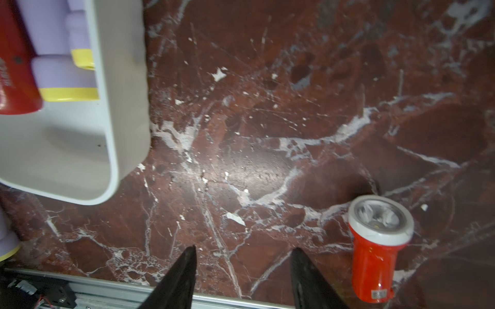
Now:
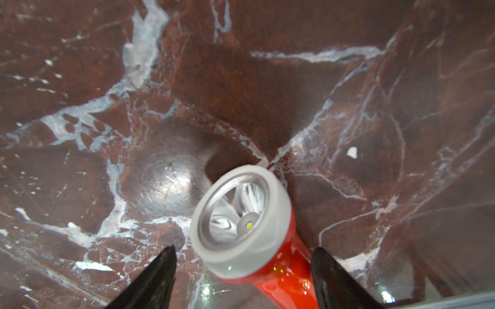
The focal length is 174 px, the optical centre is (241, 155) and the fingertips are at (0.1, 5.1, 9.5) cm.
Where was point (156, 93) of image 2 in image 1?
[343, 147]
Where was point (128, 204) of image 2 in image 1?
[287, 191]
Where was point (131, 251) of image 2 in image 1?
[266, 217]
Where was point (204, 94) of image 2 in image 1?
[365, 155]
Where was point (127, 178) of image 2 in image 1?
[297, 178]
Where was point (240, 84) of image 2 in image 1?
[384, 156]
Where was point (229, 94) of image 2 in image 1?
[377, 159]
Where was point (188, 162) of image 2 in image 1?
[336, 182]
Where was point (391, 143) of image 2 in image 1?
[447, 210]
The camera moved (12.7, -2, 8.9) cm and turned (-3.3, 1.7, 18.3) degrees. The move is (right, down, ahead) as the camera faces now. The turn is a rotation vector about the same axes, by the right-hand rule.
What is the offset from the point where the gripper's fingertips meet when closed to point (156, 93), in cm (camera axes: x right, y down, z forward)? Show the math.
Same point in image 1: (343, 147)
Lens distortion: small
Without the rotation = (343, 147) rotated by (3.3, -1.7, -18.3) degrees = (328, 107)
Shift in x = 328 − 156 = 172 px
Pixels from centre = 328 − 241 = 87 px
Depth = (focal length × move right − pixels from centre × move ahead) / shift = (174 × 12.7 − 87 × 8.9) / 172 = (2209.8 − 774.3) / 172 = 1435.5 / 172 = 8.3 cm
Right of the camera ≈ -4.1 cm
Down from the camera ≈ -2.8 cm
From the fingertips = (right, down, depth) − fingertips = (-4.1, -2.8, 8.3) − (0.1, 5.1, 9.5) = (-4.2, -7.9, -1.2) cm
Would the fingertips close on that exact spot? no
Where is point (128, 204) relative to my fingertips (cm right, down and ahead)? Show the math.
Same point in image 1: (287, 191)
Lens distortion: small
Without the rotation = (287, 191) rotated by (3.3, -1.7, -18.3) degrees = (289, 165)
Shift in x = 289 − 128 = 161 px
Pixels from centre = 289 − 241 = 48 px
Depth = (focal length × move right − pixels from centre × move ahead) / shift = (174 × 12.7 − 48 × 8.9) / 161 = (2209.8 − 427.2) / 161 = 1782.6 / 161 = 11.1 cm
Right of the camera ≈ -7.2 cm
Down from the camera ≈ 2.9 cm
From the fingertips = (right, down, depth) − fingertips = (-7.2, 2.9, 11.1) − (0.1, 5.1, 9.5) = (-7.3, -2.2, 1.6) cm
Would the fingertips close on that exact spot? no
